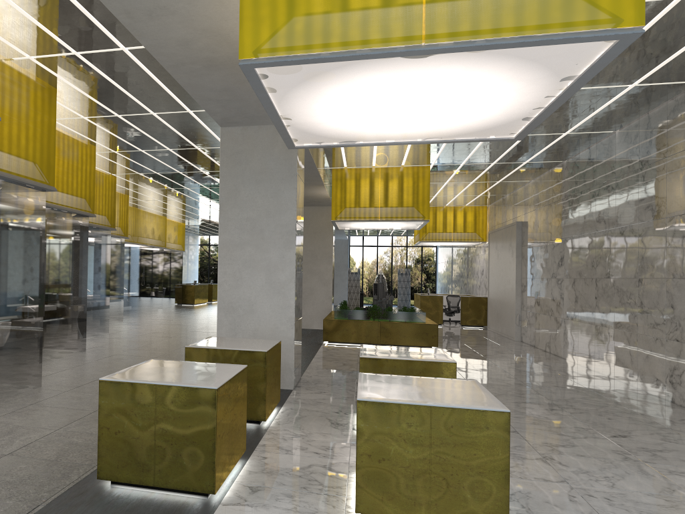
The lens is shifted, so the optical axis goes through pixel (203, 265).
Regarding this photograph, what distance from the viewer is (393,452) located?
519cm

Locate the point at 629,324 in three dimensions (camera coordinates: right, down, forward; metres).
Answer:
(9.57, 1.33, 12.85)

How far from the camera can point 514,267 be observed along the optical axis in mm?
22102

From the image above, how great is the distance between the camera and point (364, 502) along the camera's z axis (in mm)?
5247

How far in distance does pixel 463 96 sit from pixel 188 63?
159 inches

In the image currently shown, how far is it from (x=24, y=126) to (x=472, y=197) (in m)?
20.8

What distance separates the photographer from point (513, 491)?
6166 millimetres

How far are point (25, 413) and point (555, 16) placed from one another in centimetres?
840

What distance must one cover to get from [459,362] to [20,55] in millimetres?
13402

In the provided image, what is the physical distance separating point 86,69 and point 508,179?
16356 millimetres

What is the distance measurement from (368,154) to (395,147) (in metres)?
1.03

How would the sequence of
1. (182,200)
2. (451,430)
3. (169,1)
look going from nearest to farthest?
1. (451,430)
2. (169,1)
3. (182,200)

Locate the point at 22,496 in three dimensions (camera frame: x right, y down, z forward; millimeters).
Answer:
(-1827, 2317, 5722)

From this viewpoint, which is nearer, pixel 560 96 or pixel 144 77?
pixel 560 96

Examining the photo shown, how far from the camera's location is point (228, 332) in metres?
11.8

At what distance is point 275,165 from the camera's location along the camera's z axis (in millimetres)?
11646

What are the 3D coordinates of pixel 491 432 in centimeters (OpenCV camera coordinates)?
(250, 145, 497)

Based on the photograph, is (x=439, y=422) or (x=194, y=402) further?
(x=194, y=402)

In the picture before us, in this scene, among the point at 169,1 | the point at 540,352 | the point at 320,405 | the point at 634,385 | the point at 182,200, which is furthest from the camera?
the point at 182,200

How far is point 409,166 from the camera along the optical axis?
60.2 feet

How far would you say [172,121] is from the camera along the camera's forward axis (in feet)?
44.6

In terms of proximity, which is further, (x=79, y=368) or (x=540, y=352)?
(x=540, y=352)

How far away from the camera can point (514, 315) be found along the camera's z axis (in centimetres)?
2182
